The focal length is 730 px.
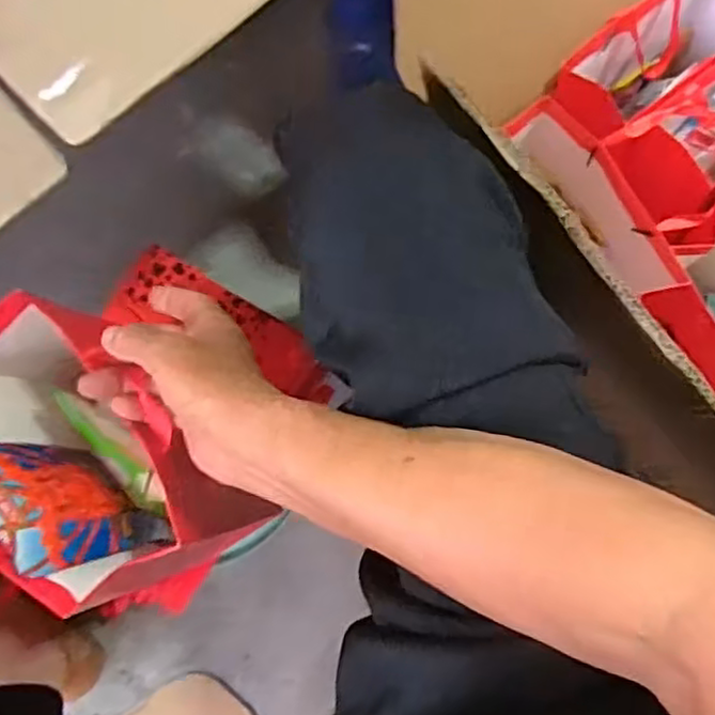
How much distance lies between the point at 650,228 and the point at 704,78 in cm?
13.7

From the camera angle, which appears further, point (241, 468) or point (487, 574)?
point (241, 468)

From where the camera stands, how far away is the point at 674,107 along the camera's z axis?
0.56 m

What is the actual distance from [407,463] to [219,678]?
567 millimetres

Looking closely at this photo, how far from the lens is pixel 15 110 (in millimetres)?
425

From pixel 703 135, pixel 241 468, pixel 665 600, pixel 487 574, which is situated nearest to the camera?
pixel 665 600

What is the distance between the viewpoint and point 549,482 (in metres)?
0.29

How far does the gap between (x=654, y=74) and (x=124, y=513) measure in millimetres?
588

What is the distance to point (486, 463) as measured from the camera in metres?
0.31

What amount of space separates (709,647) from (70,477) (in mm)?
453

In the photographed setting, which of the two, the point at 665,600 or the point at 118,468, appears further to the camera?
the point at 118,468

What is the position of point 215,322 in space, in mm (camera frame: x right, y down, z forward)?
(-76, -19, 424)

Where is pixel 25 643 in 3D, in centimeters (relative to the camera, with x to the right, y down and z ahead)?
(-29.1, 25.8, 69.5)

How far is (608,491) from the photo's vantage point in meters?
0.28

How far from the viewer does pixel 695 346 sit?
0.53 metres

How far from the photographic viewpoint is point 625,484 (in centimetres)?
28.1

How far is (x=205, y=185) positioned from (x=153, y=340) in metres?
0.45

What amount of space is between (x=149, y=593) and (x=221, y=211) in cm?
41.0

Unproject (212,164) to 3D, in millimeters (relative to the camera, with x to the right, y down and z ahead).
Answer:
(-147, -202, 808)

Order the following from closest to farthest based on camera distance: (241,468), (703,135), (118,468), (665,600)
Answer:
(665,600) < (241,468) < (118,468) < (703,135)

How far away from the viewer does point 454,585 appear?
30.2 cm

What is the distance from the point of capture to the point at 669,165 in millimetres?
558

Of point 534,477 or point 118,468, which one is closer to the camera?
point 534,477
